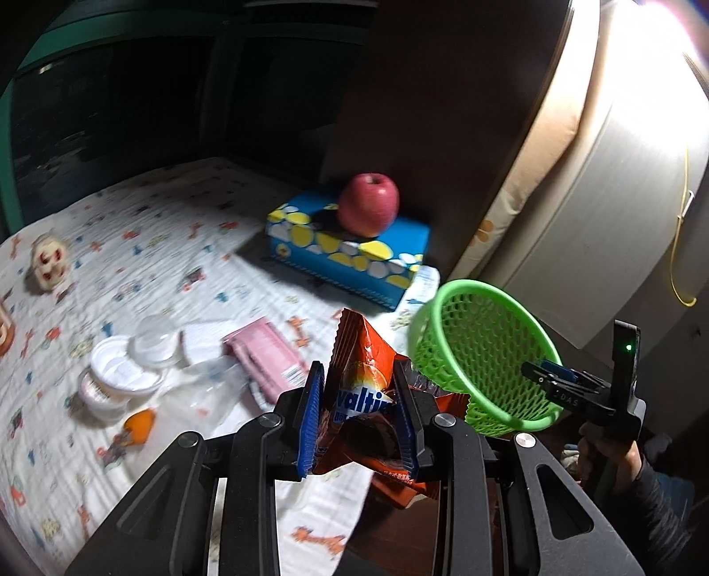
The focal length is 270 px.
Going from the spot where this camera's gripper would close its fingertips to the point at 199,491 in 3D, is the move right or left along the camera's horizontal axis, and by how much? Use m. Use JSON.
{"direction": "left", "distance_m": 0.039}

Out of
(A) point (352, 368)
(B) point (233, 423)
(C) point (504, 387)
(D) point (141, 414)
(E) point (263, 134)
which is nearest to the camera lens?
(A) point (352, 368)

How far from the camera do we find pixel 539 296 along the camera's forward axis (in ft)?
2.105

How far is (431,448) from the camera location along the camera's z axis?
0.071m

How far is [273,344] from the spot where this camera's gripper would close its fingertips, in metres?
0.176

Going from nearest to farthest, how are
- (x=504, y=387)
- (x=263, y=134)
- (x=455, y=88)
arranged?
(x=455, y=88)
(x=504, y=387)
(x=263, y=134)

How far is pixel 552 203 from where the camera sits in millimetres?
537

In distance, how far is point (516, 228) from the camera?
0.743m

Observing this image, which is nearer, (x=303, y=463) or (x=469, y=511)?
(x=469, y=511)

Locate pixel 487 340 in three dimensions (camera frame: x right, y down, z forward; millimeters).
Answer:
(263, 76, 489)

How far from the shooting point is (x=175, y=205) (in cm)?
46.1

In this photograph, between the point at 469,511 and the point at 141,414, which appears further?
the point at 141,414

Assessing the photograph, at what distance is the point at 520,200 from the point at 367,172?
0.456 metres

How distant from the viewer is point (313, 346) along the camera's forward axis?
328 millimetres

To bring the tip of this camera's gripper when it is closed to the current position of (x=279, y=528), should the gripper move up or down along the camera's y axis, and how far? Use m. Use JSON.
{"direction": "down", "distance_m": 0.168}

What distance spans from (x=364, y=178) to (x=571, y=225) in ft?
1.806

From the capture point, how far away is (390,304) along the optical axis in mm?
397

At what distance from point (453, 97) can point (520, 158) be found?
0.356 m

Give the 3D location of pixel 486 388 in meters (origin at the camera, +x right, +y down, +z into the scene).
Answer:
(0.275, 0.180, 0.498)

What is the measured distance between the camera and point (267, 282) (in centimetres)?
38.4

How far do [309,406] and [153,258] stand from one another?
42.2cm

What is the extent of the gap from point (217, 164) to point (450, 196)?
2.029 feet

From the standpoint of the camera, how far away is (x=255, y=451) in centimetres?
6.0

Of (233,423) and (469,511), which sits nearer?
(469,511)

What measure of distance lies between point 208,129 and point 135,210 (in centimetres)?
36.5

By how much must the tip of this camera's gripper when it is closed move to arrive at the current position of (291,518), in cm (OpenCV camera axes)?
(-5.6, 16.1, 5.4)

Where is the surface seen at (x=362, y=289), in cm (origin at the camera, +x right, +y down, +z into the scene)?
(1.2, -1.7, 39.7)
